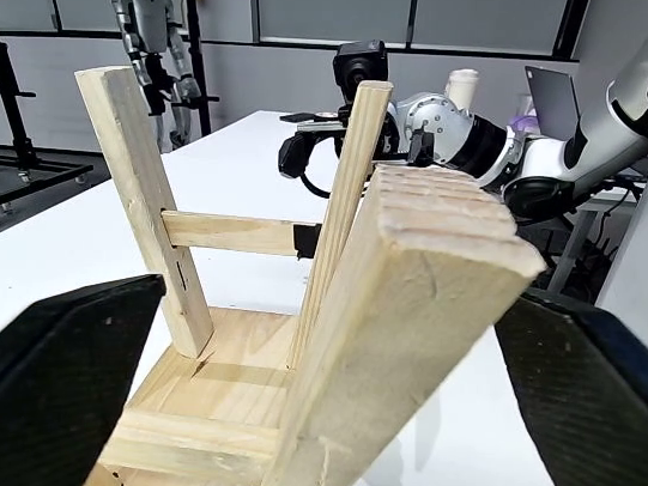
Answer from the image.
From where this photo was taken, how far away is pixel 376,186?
In this image, the depth of pixel 376,186 is roughly 8.0 centimeters.
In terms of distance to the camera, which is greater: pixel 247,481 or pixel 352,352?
Checking pixel 247,481 against pixel 352,352, the farther from the camera turns out to be pixel 247,481.
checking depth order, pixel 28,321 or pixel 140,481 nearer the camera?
Of pixel 28,321 and pixel 140,481, the one in front from the camera's view is pixel 28,321.
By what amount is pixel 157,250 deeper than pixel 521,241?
The distance from the camera to pixel 157,250 exceeds that to pixel 521,241 by 20.4 centimeters.
